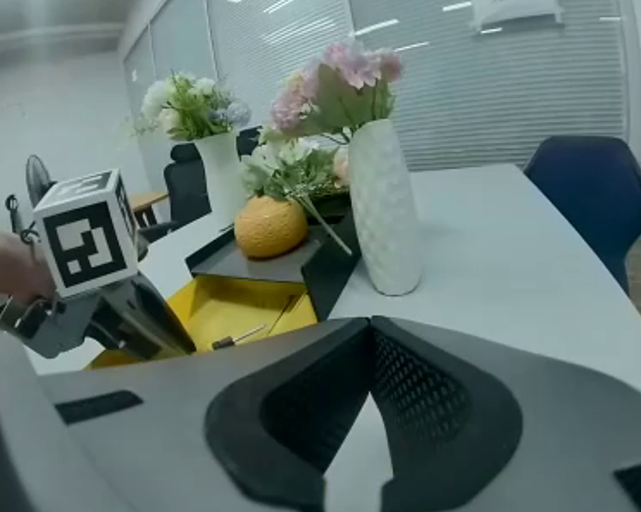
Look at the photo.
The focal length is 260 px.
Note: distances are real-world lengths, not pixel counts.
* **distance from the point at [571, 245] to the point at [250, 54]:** 69.6 inches
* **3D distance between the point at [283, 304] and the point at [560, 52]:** 45.3 inches
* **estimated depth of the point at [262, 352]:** 3.6 inches
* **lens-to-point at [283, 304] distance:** 13.8 inches
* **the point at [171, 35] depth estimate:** 67.3 inches
